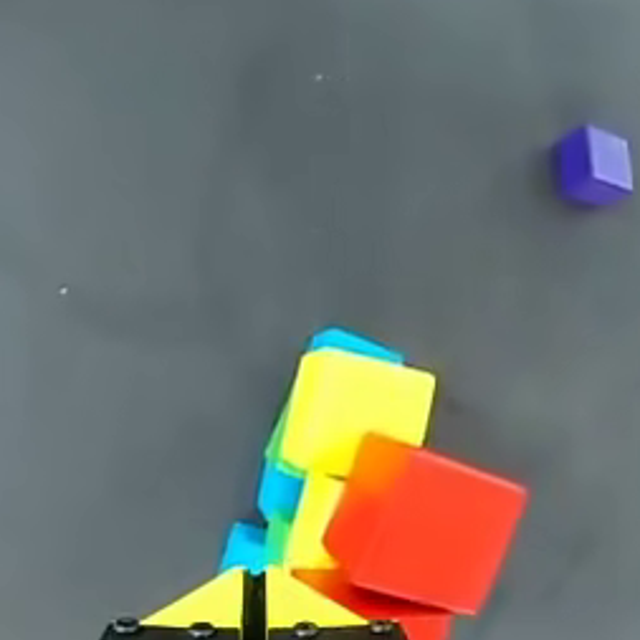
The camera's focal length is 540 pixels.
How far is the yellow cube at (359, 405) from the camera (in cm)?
13.2
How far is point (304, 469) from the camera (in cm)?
12.6
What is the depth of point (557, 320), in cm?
22.8
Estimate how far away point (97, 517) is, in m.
0.202
